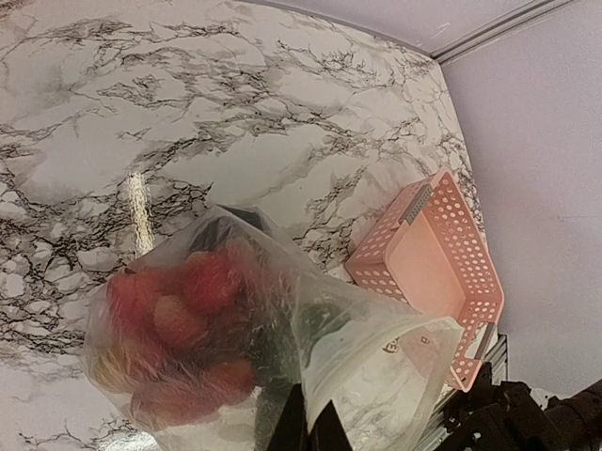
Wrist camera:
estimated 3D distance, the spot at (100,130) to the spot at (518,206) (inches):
30.3
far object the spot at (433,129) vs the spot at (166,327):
spot at (433,129)
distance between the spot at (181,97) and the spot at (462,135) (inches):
24.1
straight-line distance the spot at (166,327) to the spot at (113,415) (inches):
6.1
